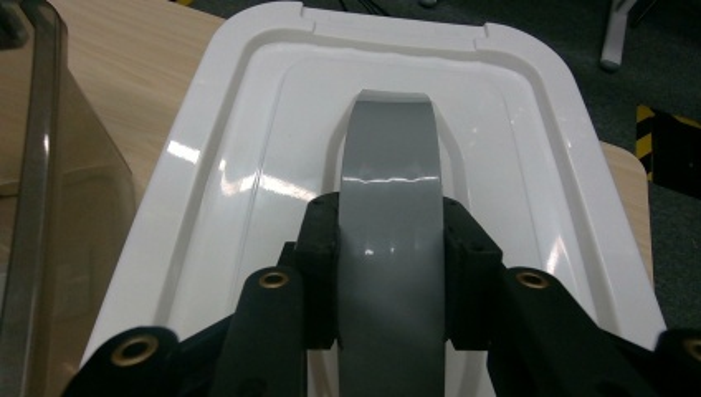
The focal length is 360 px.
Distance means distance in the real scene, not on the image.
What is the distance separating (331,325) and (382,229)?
0.080ft

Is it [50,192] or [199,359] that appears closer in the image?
[199,359]

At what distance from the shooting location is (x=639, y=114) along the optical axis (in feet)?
4.162

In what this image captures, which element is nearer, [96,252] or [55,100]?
[55,100]

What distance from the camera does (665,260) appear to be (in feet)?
3.207

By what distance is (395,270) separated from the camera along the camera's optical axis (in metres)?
0.081

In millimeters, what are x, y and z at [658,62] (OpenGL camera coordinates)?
(1249, 551, -1443)

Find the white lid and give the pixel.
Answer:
[207, 205]

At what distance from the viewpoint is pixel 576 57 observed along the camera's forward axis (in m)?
1.420

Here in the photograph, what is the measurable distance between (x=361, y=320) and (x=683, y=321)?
47.42 inches

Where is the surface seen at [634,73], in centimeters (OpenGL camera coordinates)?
(110.8, 48.6, -139.0)

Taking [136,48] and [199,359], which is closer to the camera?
[199,359]

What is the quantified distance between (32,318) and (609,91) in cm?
167.1

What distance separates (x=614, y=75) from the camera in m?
1.377

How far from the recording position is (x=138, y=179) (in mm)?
288

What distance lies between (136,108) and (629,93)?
5.329 feet

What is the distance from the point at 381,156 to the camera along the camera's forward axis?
0.094 m

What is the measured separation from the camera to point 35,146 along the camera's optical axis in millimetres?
151
